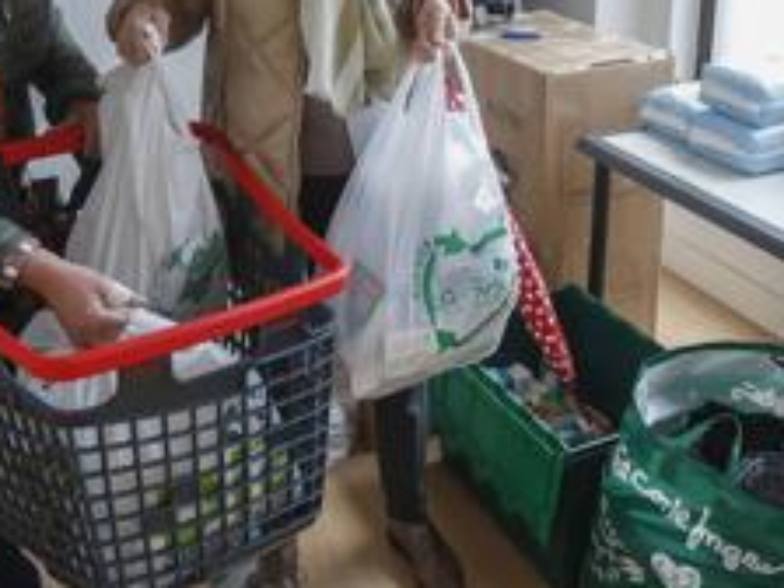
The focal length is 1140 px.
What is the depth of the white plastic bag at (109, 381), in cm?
124.4
